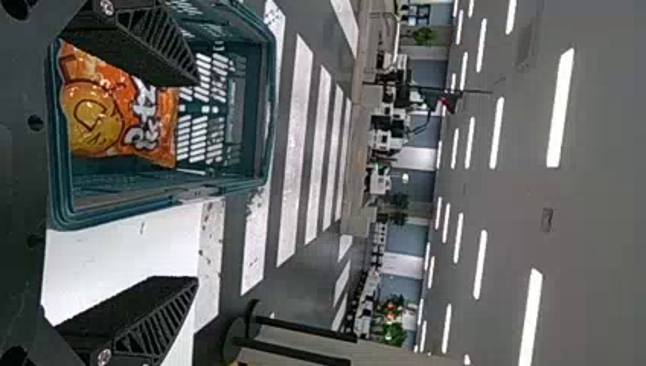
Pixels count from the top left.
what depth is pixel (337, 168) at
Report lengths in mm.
5604 mm.
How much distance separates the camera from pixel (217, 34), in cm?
42 cm.
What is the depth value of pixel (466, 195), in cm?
788 cm.
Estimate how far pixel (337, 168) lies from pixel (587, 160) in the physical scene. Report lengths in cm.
341 cm.
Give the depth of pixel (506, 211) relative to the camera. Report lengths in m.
4.99 m.
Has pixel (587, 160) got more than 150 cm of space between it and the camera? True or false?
True.
